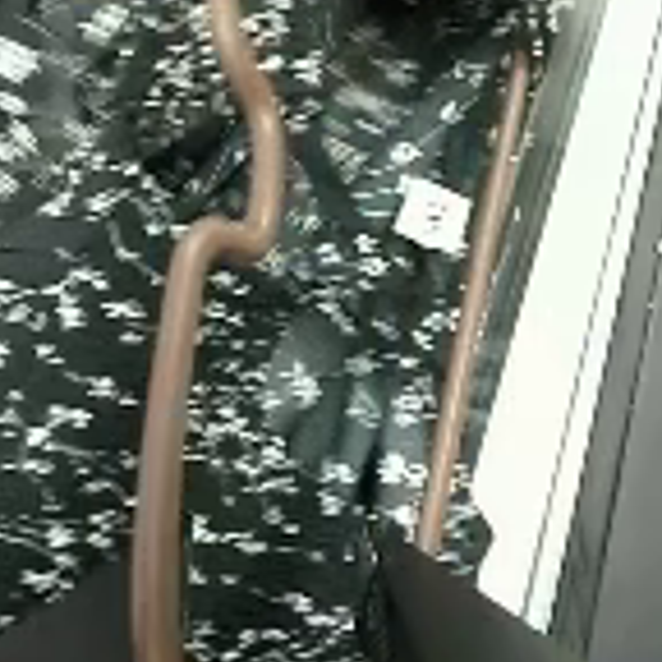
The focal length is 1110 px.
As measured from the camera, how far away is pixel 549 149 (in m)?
0.523

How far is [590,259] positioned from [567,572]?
0.500 ft

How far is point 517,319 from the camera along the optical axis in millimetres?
469

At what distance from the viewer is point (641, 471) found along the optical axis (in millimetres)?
442

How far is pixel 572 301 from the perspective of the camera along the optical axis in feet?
1.587

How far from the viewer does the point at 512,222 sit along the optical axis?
49.4 centimetres

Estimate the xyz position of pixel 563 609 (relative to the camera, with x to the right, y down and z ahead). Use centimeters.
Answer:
(8.3, 10.0, 40.1)

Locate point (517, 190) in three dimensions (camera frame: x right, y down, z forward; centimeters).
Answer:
(8.3, -6.3, 50.3)

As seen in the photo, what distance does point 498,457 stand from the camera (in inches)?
16.94

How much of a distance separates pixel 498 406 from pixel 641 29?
0.242 metres

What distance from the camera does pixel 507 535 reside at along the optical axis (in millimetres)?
413

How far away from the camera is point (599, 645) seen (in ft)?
1.302

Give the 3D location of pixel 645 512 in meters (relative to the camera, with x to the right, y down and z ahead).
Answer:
(0.121, 0.070, 0.433)

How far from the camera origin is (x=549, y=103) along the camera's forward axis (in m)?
0.538

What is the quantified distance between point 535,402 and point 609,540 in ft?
0.203
